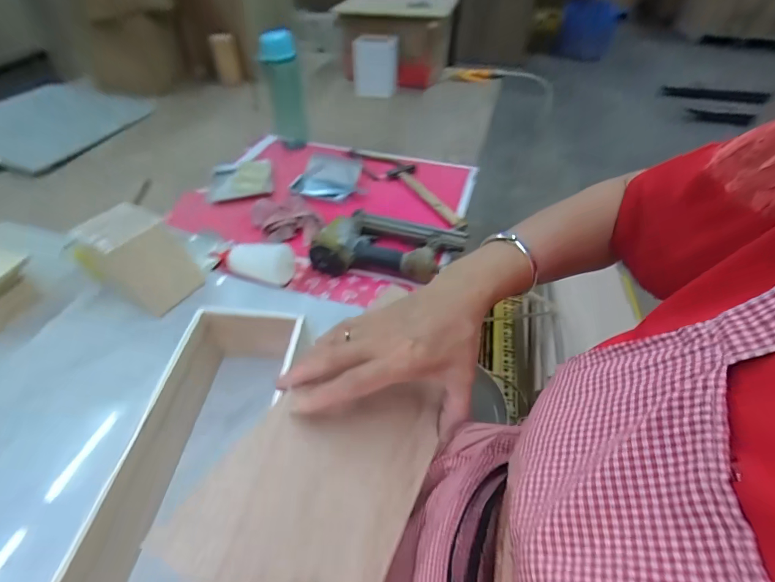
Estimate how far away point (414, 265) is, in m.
0.601
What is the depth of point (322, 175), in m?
0.797
